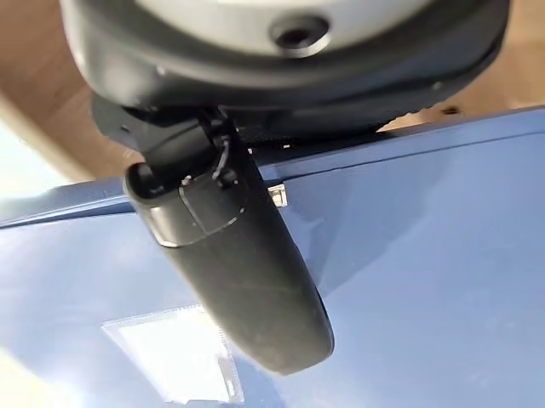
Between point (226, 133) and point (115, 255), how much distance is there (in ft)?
0.311

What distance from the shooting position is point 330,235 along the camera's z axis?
0.108 m

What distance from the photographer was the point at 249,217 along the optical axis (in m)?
0.062

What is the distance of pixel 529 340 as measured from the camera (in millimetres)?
109

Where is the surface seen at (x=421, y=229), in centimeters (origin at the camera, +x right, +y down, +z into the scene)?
(5.9, 0.7, 10.1)

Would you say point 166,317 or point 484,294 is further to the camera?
point 166,317

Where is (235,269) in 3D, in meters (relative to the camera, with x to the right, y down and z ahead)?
(-0.010, 0.015, 0.066)

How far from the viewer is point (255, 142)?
84 mm

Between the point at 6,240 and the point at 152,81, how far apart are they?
4.73 inches

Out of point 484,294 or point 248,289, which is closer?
point 248,289

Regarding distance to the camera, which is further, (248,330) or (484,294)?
(484,294)

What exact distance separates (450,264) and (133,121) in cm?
12.4

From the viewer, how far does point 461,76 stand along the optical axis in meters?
0.059

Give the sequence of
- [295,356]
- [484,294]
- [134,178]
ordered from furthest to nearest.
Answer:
1. [484,294]
2. [295,356]
3. [134,178]

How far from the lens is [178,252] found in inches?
2.47

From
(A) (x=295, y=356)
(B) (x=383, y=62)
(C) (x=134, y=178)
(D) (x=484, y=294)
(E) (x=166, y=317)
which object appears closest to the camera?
(B) (x=383, y=62)

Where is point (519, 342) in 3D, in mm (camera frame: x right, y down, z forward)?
(113, 60, 115)

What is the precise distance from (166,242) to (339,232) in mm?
70

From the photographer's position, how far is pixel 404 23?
0.036m

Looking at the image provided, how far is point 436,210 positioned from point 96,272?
6.13 inches

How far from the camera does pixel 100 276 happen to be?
129 millimetres

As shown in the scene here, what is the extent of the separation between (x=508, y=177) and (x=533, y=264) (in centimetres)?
3.2

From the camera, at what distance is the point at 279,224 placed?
6.9 cm
